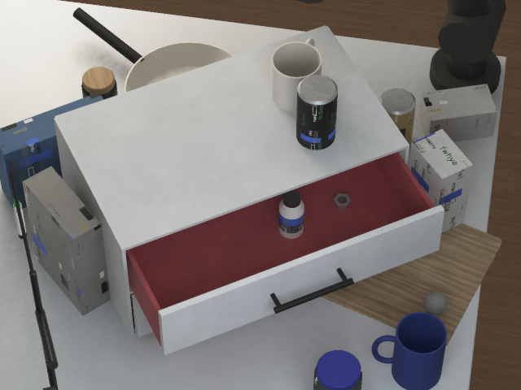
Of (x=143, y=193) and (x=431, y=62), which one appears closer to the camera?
(x=143, y=193)

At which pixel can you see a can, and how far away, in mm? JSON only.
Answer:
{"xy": [317, 112], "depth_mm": 2687}

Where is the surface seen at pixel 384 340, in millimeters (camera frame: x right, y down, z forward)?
(204, 239, 2717)

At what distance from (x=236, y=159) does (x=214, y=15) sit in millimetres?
1912

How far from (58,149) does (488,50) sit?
811 mm

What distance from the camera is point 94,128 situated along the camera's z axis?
2796mm

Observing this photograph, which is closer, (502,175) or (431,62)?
(431,62)

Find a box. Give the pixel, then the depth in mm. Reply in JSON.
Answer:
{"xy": [459, 112], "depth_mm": 3059}

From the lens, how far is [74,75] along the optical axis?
3213 mm

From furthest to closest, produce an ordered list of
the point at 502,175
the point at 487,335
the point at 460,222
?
the point at 502,175 → the point at 487,335 → the point at 460,222

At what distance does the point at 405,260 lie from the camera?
108.79 inches

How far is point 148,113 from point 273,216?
0.28 meters

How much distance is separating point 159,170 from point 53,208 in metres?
0.18

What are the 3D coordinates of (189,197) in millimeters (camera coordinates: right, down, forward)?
(-116, 3, 2704)

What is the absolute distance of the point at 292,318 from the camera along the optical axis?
9.376ft

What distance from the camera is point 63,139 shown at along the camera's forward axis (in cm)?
278.8

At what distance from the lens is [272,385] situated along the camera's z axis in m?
2.77

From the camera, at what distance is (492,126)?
3.09 metres

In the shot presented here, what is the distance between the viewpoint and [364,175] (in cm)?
288.7
